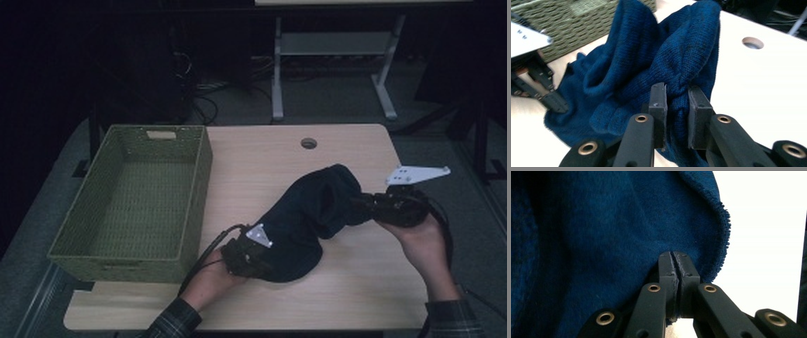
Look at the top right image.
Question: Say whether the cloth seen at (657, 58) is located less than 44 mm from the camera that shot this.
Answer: no

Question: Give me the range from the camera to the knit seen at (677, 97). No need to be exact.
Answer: roughly 93 mm

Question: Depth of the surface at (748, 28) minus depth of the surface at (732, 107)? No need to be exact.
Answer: roughly 135 mm

